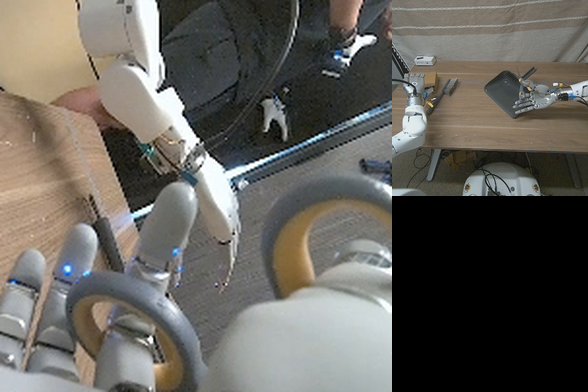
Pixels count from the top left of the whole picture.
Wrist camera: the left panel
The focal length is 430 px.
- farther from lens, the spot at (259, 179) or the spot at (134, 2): The spot at (259, 179).
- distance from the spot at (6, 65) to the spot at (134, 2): 156 cm.
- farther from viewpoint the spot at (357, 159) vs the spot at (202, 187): The spot at (357, 159).
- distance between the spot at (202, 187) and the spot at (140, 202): 155 cm.
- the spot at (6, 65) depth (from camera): 186 cm.
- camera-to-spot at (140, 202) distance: 213 cm.
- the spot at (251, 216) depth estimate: 209 cm.
